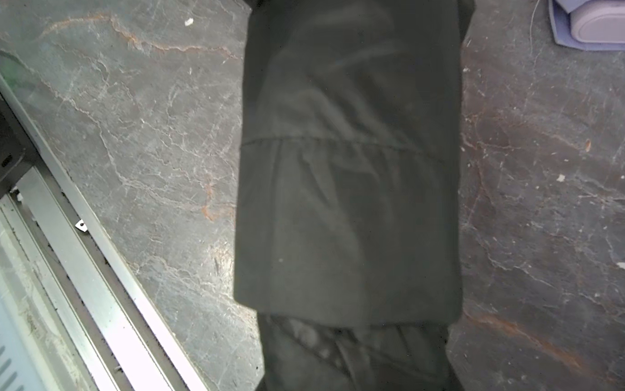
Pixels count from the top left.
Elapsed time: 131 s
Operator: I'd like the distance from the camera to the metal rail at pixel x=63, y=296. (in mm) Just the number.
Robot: 248
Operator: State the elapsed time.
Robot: 131 s
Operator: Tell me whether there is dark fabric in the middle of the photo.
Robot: Yes, there is.
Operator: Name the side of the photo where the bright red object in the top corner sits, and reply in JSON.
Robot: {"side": "right", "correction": "The object in the top right corner is pale purple, not bright red."}
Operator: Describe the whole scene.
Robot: Dark fabric, possibly a sleeve or cover with a seam across it, runs down the middle of the view over a grey, marble-patterned surface with pale and rusty veins. Silvery metal rails run diagonally at the lower left, and part of a pale purple object shows at the top right. Small bits of debris are scattered on the surface.
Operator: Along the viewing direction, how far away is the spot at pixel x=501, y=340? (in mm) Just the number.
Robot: 155
